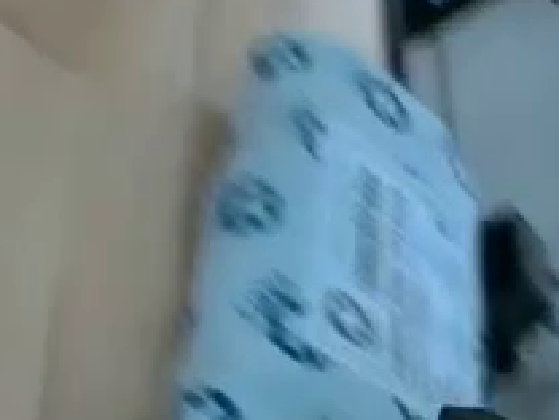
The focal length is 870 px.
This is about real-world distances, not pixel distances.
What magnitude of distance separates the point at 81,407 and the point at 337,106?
0.152 m

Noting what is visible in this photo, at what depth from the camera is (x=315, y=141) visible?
1.034ft

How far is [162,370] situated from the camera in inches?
11.02

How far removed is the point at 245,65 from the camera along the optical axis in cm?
40.7

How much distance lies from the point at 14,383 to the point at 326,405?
9.2cm

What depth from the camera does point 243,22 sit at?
0.424 metres

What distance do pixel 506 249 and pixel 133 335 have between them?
7.59 inches

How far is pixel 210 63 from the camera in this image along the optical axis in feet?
1.263

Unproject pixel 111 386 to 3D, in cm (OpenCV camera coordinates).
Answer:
(-5.1, 5.3, 25.7)

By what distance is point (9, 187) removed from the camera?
26.1 cm

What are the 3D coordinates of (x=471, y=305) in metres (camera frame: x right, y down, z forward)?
(0.068, 0.036, 0.335)

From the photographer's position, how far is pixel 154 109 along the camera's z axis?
1.111ft

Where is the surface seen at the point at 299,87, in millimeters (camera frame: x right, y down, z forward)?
(6, -44, 324)

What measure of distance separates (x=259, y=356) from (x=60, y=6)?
15.4 centimetres

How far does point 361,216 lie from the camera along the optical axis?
1.025ft

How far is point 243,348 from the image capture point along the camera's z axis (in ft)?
0.836
